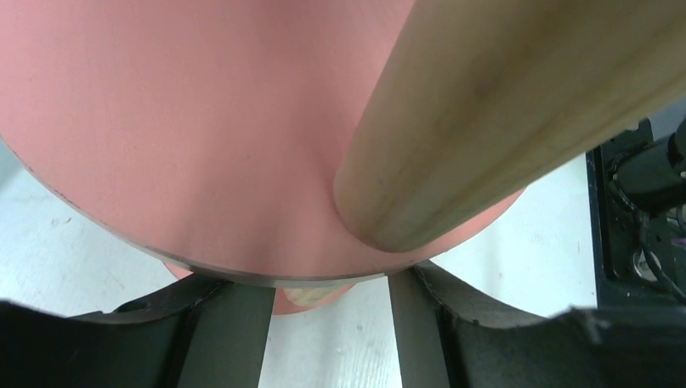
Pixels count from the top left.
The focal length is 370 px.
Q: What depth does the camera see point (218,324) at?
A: 8.0 cm.
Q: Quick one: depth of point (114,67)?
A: 9.2 cm.
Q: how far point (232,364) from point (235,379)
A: 0.5 cm.
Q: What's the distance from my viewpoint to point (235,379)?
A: 9.3 cm.
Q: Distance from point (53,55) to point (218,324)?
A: 7.7 cm.
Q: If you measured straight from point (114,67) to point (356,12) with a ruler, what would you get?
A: 7.1 cm.
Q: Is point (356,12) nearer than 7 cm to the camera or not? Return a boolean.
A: False
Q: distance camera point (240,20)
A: 10.6 cm.
